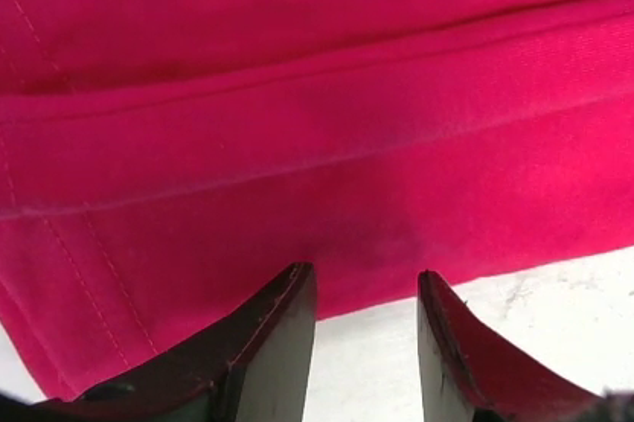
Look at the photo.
**What's the depth to the fabric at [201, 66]? I need it in meters. Leave out the unit.**
0.12

**lateral offset of the fabric from the gripper fingers? I need it in meters. Leave out the unit. Count right as positive.**
-0.03

